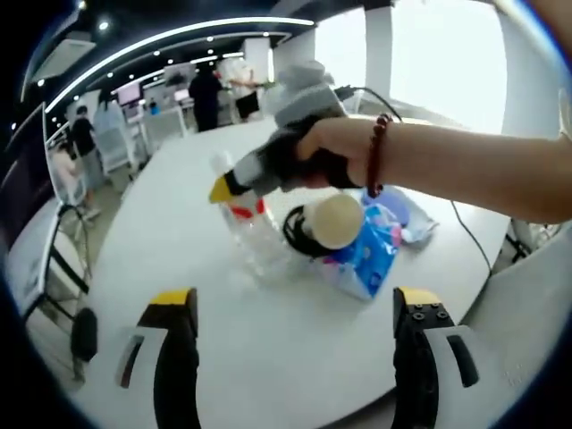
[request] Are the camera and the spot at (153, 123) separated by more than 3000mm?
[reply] No.
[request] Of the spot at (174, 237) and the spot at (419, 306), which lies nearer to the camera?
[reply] The spot at (419, 306).
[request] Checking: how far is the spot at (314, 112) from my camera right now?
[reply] ~150mm.
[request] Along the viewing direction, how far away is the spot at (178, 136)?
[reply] ~1748mm.
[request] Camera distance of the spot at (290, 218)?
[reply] ~320mm.
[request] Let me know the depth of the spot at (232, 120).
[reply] ~2461mm.
